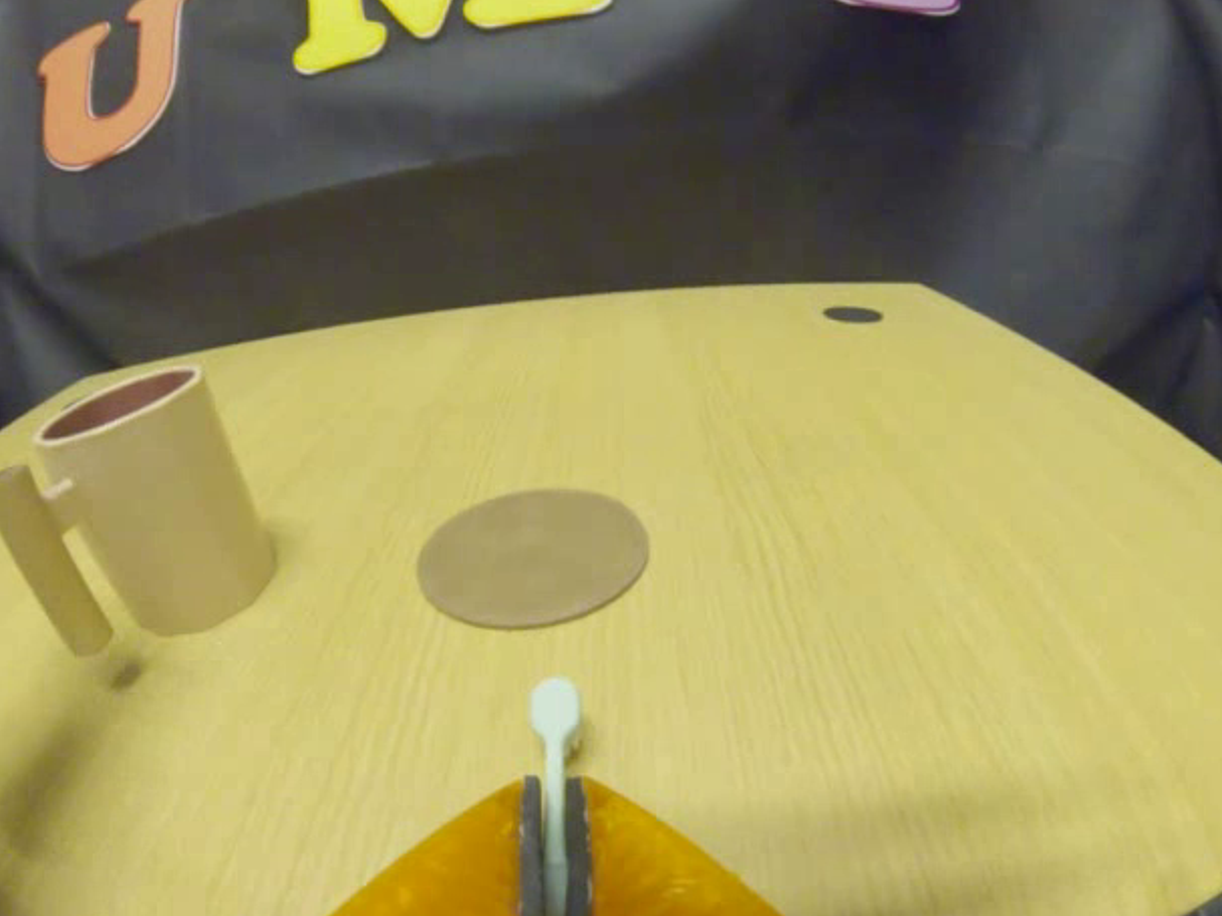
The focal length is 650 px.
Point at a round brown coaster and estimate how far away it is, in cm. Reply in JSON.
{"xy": [536, 556], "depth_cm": 24.6}
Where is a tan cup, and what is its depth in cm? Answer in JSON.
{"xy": [143, 490], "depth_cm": 18.9}
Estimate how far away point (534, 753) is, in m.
0.164
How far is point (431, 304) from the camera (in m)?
0.655
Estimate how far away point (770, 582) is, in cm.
21.6
